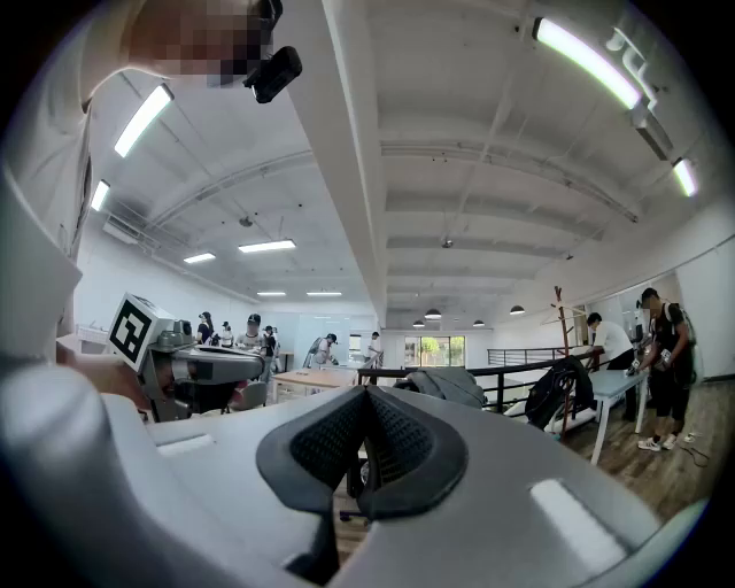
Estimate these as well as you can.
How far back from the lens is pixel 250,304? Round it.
23 feet, roughly.
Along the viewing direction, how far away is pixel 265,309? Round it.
Somewhere near 22 feet.
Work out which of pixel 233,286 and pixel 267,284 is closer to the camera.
That's pixel 233,286.
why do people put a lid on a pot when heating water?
The lid traps heat and steam, so the water boils faster and uses less energy.
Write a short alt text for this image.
Fisheye view past a gripper's dark fingertips into a bright white loft-style room where people are working at tables.
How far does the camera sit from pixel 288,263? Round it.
Depth: 19 feet.
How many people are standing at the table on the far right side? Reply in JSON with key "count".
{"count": 2}
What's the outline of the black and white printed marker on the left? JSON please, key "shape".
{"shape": "square"}
